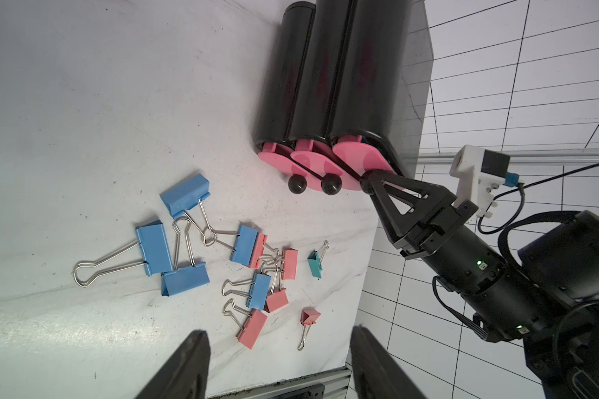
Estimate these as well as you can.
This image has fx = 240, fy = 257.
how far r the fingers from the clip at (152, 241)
My estimate: 7.6 inches.
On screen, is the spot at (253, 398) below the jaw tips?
Yes.
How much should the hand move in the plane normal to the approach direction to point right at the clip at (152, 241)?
It's 4.8 inches to the left and 2.2 inches down.
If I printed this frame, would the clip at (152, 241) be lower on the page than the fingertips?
No.
